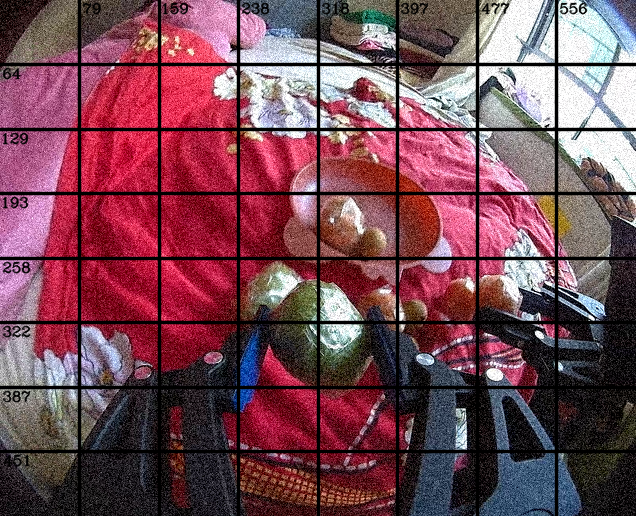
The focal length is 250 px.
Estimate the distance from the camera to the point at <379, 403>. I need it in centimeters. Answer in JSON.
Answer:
{"value_cm": 14.8}
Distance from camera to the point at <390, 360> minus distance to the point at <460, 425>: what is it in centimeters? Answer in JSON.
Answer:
{"value_cm": -6.2}
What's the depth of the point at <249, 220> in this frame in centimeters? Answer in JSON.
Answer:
{"value_cm": 19.9}
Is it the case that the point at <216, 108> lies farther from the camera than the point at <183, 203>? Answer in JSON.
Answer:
{"value": true}
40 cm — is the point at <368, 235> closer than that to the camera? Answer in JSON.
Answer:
{"value": true}
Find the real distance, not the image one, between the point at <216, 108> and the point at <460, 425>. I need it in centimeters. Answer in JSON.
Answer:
{"value_cm": 48.2}
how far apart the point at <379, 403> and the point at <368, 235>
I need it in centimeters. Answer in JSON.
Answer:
{"value_cm": 13.7}
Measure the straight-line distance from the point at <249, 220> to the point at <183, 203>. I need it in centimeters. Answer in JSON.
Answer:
{"value_cm": 6.7}
